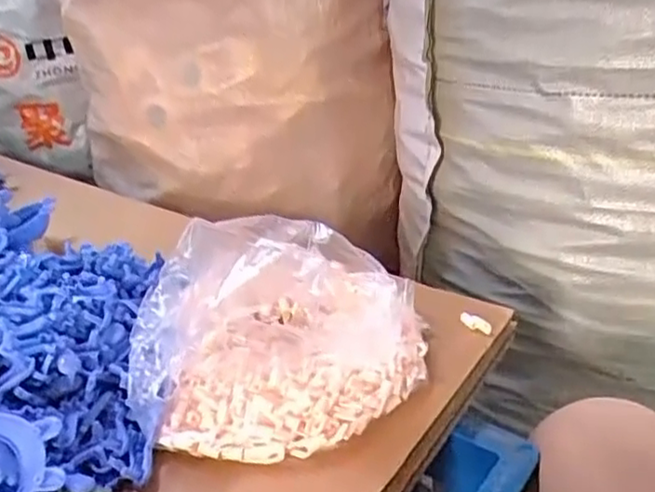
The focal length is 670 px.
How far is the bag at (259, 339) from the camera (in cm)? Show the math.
Edge pixels: (130, 343), (426, 343)
Physical size: about 20.2 cm
Apparent size = 426 - 130 = 296 px
Depth = focal length * physical size / apparent size = 670 * 20.2 / 296 = 45.7 cm
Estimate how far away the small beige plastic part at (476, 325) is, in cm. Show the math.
Edge pixels: (459, 318), (492, 329)
Physical size: about 2.6 cm
Apparent size = sqrt((492 - 459)^2 + (329 - 318)^2) = 35 px
Depth = focal length * physical size / apparent size = 670 * 2.6 / 35 = 49.8 cm
